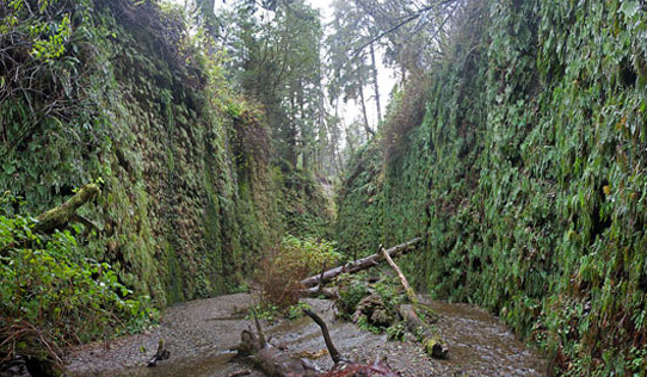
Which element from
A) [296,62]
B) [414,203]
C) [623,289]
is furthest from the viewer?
[296,62]

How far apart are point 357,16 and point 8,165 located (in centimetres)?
942

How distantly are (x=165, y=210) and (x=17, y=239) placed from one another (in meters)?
4.81

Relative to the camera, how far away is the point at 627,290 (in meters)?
2.82

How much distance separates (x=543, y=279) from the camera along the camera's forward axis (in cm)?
470

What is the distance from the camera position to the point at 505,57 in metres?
6.49

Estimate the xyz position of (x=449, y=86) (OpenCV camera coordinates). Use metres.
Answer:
(2.98, -2.41, 9.18)

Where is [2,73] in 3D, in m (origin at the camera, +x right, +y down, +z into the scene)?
(-3.73, -1.34, 4.68)

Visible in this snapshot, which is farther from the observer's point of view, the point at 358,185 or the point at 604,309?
the point at 358,185

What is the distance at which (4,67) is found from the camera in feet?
15.3

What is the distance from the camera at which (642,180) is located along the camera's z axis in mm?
2838

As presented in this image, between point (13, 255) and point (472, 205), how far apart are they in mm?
6827

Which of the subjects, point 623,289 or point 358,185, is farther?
point 358,185

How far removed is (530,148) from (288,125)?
15.1 m

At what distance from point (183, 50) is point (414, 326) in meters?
8.37

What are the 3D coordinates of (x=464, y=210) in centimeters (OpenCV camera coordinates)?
(280, 44, 764)

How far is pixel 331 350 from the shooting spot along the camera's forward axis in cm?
318

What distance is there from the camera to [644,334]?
2.61 meters

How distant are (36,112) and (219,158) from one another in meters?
6.49

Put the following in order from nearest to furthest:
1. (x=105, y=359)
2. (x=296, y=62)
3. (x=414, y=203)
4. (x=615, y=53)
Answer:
(x=615, y=53) < (x=105, y=359) < (x=414, y=203) < (x=296, y=62)

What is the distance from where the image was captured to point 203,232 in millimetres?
9728

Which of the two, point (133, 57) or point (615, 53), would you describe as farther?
point (133, 57)

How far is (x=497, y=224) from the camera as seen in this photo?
613 centimetres
